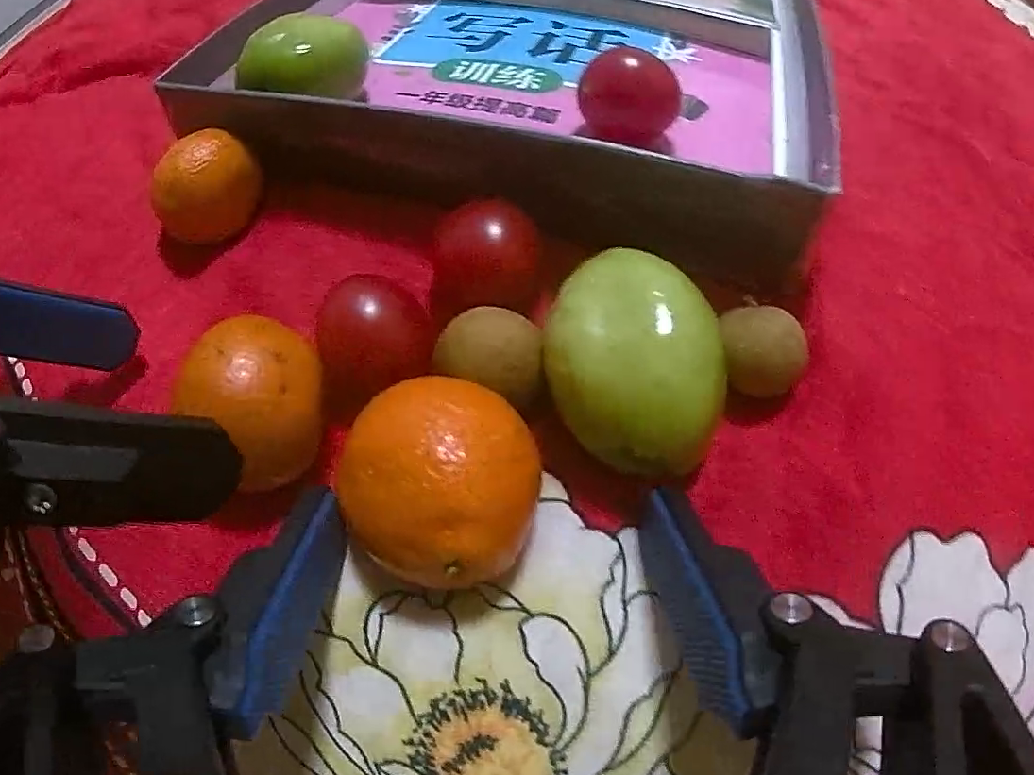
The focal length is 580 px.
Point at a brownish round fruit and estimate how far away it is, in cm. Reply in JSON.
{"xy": [766, 350], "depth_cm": 12.2}
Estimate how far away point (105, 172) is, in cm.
19.7
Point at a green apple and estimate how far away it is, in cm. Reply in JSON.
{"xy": [635, 367], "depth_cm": 11.1}
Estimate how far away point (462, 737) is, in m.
0.094
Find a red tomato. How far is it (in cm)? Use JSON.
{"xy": [630, 91], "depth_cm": 15.6}
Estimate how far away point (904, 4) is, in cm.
24.8
